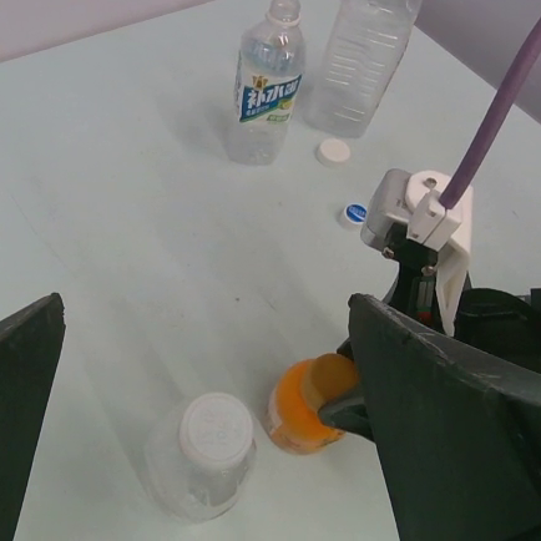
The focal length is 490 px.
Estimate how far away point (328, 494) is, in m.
0.409
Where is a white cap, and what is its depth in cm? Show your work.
Position in the image: (216, 428)
Edges: (216, 393), (216, 469)
Size in the image = 469 - 393 = 76 px
Real size ≈ 4.1 cm
Depth = focal length * real size / size in the image = 490 * 4.1 / 76 = 26.4 cm
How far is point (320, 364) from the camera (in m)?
0.347
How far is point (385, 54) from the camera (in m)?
0.530
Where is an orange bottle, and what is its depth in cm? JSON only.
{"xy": [313, 382], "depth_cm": 34.2}
